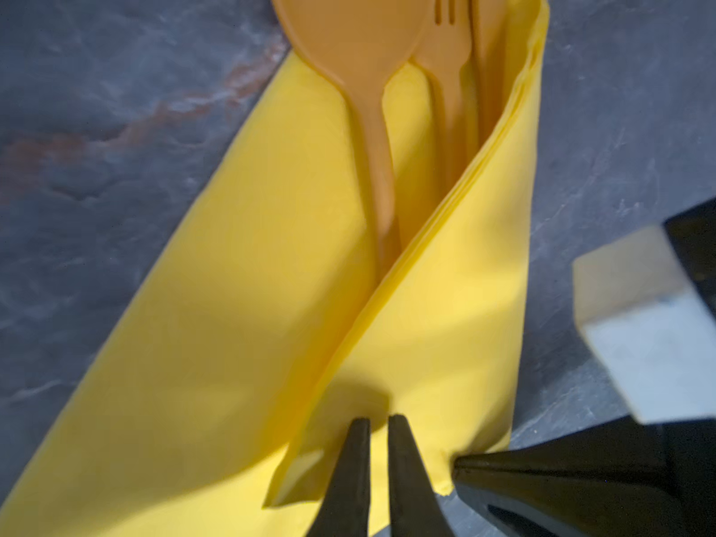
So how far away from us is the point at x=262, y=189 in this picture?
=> I'd say 79 mm.
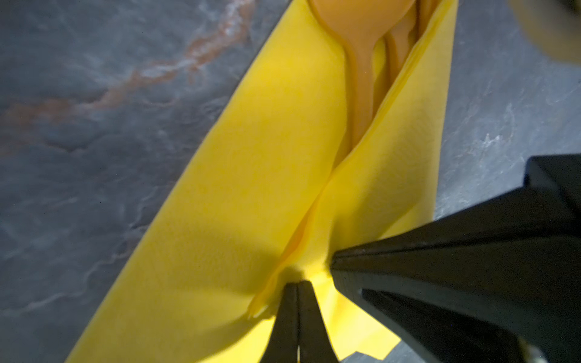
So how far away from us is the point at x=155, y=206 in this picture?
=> I'd say 66 mm.
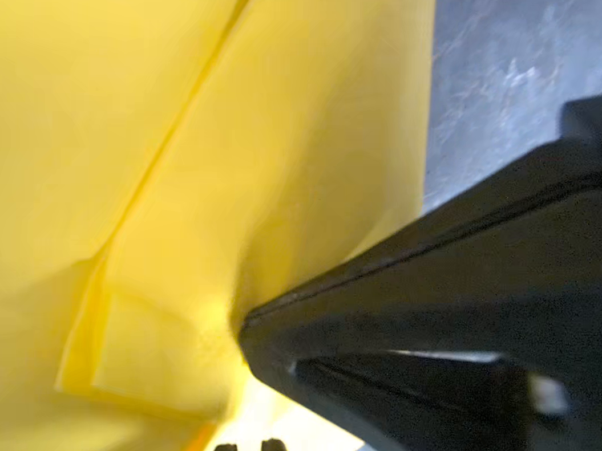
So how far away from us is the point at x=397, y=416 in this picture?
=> I'd say 87 mm.
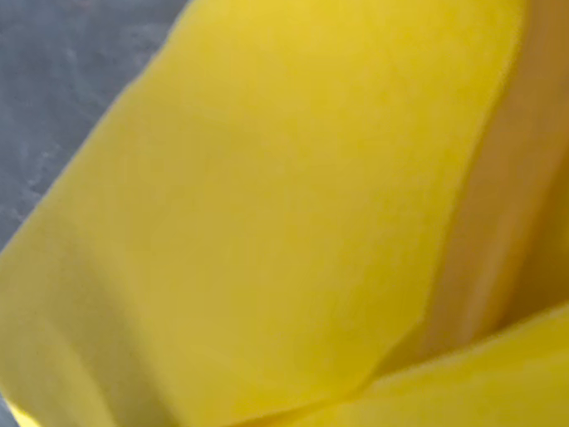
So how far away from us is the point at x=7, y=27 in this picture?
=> I'd say 97 mm.
